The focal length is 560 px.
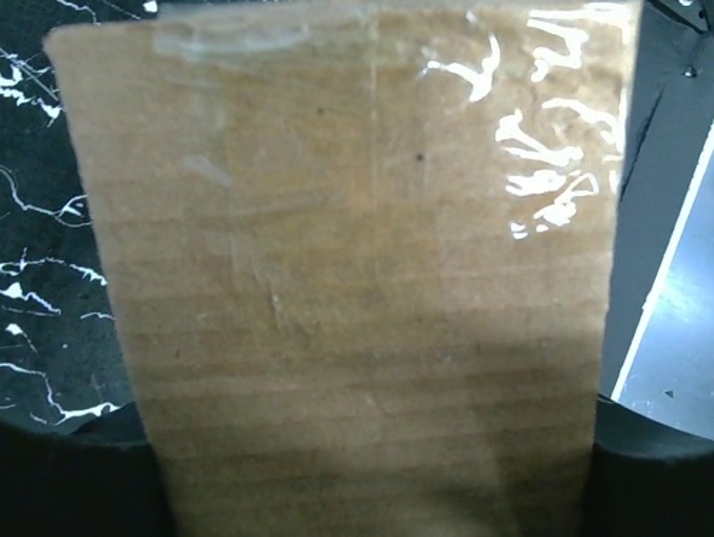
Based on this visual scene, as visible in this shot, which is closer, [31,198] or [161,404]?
[161,404]

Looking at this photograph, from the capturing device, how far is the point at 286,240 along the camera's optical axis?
65 millimetres

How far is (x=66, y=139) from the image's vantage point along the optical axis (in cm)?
30.3

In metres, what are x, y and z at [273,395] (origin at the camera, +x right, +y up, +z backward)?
(-0.010, -0.016, -0.071)

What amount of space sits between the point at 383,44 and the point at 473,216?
0.021 metres

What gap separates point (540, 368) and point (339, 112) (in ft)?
0.130

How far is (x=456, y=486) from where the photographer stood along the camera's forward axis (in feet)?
0.242

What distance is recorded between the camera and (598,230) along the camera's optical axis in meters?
0.064

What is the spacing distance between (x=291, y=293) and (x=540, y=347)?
0.103ft

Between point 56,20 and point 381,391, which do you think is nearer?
point 381,391

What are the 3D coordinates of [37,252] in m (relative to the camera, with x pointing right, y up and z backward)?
(-0.171, 0.009, -0.308)

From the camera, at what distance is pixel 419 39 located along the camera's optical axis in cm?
5.7

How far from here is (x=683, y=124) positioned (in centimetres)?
40.2

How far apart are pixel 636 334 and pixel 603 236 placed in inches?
16.08

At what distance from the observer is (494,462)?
0.073 meters

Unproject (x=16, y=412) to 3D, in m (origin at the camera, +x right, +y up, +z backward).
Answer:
(-0.187, -0.079, -0.318)

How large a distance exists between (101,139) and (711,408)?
533 millimetres

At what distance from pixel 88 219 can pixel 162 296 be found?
0.275 metres

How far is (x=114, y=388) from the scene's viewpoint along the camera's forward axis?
330 mm

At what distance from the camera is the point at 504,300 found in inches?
2.61

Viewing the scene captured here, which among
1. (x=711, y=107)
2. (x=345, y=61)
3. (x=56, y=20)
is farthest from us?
(x=711, y=107)

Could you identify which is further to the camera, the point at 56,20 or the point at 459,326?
the point at 56,20

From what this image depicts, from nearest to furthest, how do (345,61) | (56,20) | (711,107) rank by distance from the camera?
(345,61)
(56,20)
(711,107)
